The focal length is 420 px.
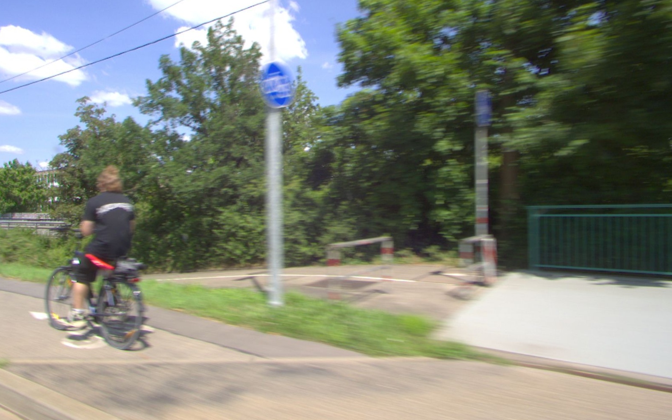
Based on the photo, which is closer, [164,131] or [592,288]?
[592,288]

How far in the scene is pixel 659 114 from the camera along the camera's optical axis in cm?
737

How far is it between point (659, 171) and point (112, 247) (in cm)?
1002

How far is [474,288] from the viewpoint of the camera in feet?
24.0

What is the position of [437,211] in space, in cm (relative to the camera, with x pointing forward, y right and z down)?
(1038, 249, 5)

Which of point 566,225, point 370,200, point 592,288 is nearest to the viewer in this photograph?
point 592,288

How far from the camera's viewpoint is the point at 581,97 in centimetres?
818

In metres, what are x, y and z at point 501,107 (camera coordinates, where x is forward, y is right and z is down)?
(9.66, 3.74, -2.24)

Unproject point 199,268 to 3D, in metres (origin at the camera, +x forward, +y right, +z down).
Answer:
(15.38, -5.15, 2.11)

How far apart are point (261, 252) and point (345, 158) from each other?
175 inches

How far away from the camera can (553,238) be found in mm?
9340

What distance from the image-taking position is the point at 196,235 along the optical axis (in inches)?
608

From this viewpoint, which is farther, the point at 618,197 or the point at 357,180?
the point at 357,180

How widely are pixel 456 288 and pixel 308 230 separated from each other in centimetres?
565

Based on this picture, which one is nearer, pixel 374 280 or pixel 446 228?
pixel 374 280

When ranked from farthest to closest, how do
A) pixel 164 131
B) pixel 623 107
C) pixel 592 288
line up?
pixel 164 131
pixel 623 107
pixel 592 288

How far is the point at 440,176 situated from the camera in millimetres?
10279

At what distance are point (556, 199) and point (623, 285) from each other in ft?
7.61

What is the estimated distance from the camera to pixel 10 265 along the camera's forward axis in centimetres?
912

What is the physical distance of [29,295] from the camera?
6275mm

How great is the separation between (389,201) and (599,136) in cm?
489

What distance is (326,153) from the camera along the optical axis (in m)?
11.9

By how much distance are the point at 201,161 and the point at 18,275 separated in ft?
25.1
